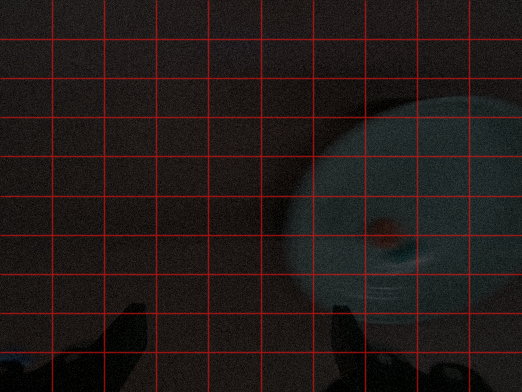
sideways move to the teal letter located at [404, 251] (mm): right 134
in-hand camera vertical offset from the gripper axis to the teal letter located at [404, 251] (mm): up 1
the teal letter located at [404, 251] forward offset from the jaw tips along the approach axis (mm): 106
